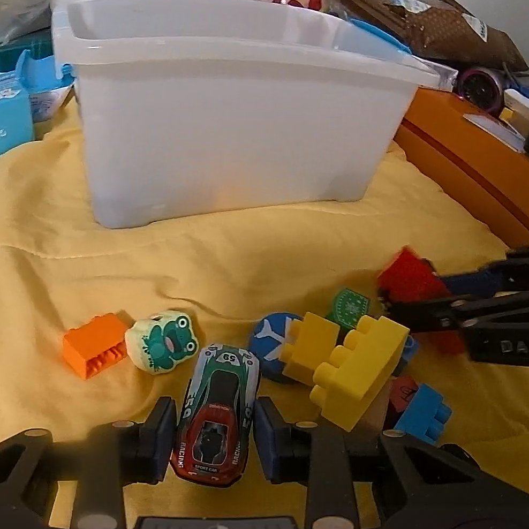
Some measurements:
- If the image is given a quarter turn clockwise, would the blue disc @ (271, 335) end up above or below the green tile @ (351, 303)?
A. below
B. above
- B
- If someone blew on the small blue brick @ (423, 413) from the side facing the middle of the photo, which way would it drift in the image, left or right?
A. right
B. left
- A
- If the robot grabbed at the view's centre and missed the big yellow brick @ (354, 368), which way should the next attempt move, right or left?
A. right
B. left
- A
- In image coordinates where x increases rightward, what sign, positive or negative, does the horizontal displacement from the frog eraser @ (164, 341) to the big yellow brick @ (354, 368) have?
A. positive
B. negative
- A
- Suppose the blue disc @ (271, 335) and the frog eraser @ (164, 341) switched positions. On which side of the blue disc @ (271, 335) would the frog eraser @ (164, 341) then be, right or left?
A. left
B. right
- B
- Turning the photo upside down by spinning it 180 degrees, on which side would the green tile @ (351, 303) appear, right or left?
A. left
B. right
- A
